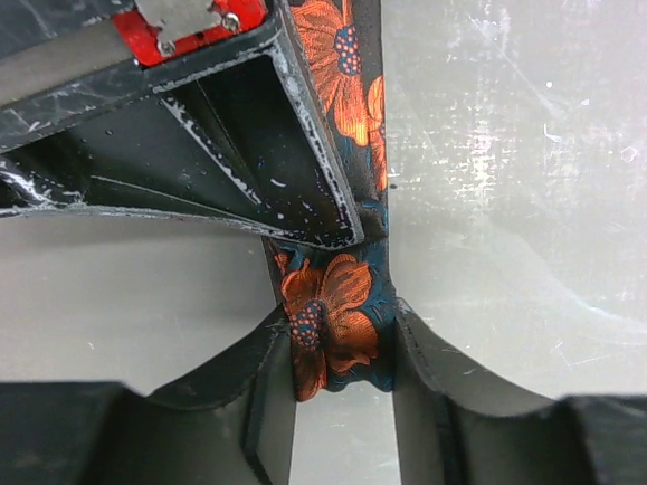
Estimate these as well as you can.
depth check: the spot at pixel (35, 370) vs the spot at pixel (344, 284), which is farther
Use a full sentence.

Between the spot at pixel (35, 370) and the spot at pixel (344, 284), the object deeper in the scene is the spot at pixel (35, 370).

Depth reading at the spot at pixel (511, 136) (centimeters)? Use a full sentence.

Seen from the camera, the spot at pixel (511, 136) lies at a depth of 14.4 cm.

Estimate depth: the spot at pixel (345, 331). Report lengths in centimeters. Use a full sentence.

The estimated depth of the spot at pixel (345, 331) from the camera is 11.8 cm.

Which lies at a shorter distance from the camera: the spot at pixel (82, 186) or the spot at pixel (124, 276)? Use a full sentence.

The nearer to the camera, of the spot at pixel (82, 186) and the spot at pixel (124, 276), is the spot at pixel (82, 186).

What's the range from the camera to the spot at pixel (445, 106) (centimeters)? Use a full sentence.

The distance from the camera to the spot at pixel (445, 106) is 14.3 cm.

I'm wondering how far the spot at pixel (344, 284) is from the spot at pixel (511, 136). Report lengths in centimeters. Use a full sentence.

The spot at pixel (511, 136) and the spot at pixel (344, 284) sit about 7.7 cm from each other.

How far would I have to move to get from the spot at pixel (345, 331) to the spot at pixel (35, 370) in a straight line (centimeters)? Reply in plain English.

Straight-line distance, the spot at pixel (345, 331) to the spot at pixel (35, 370): 13.7 cm.

